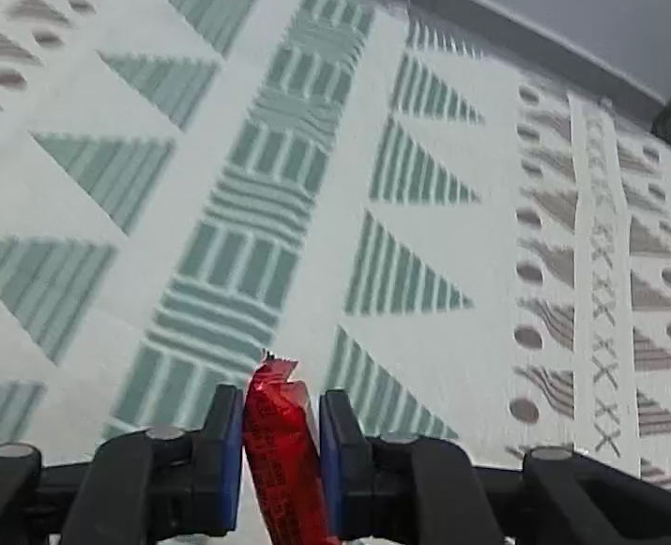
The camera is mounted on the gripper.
Estimate depth: the patterned bedspread located at (253, 139).
(A) 0.392 m
(B) 0.581 m
=> (A) 0.392 m
what is distance of the spot at (426, 495) to the camera
(A) 0.087 m
(B) 0.175 m
=> (A) 0.087 m
which is nearer, the spot at (513, 75) or the spot at (267, 462)
(A) the spot at (267, 462)
(B) the spot at (513, 75)
=> (A) the spot at (267, 462)
Camera-to-red wrapped snack bar located at (286, 472) range?
(A) 0.074 m
(B) 0.136 m
(C) 0.250 m
=> (B) 0.136 m
